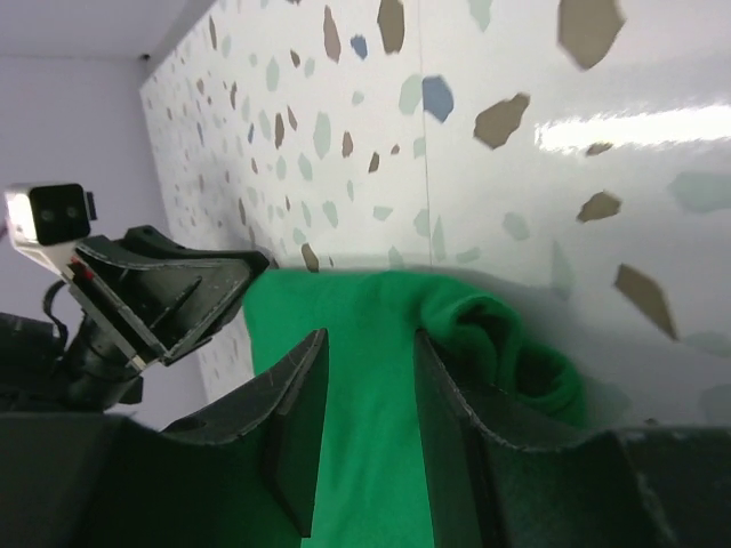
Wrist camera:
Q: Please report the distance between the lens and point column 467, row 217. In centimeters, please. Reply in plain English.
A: The depth of point column 467, row 217 is 13.6 centimeters.
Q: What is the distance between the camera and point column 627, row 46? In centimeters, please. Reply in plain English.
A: The depth of point column 627, row 46 is 8.7 centimeters.
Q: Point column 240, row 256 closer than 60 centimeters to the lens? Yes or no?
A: yes
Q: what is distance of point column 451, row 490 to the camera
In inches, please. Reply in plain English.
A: From where the picture was taken, point column 451, row 490 is about 3.0 inches away.
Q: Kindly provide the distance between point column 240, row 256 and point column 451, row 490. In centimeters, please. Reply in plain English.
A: The distance separating point column 240, row 256 and point column 451, row 490 is roughly 24.1 centimeters.
